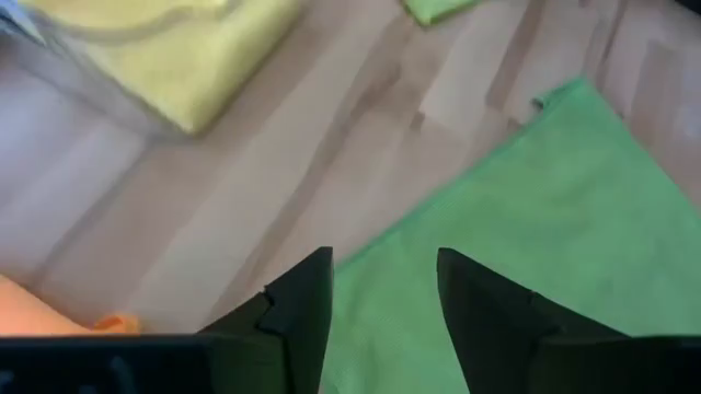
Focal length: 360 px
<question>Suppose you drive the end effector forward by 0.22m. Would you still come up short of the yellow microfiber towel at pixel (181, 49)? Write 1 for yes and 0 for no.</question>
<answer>0</answer>
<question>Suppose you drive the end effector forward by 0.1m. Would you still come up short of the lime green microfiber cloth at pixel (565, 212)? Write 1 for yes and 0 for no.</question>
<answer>1</answer>
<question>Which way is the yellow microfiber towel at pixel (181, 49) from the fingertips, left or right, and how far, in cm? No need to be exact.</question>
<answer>left by 13</answer>
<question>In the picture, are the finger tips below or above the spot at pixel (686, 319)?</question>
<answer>above</answer>
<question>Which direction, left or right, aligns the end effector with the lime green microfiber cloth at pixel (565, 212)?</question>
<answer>right</answer>
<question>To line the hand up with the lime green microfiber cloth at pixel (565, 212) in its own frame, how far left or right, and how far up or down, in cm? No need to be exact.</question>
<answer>right by 15; down by 5</answer>
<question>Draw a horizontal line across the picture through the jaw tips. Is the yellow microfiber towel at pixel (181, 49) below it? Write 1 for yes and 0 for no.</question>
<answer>0</answer>
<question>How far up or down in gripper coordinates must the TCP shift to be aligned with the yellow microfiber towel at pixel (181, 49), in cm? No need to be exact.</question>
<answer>up by 7</answer>
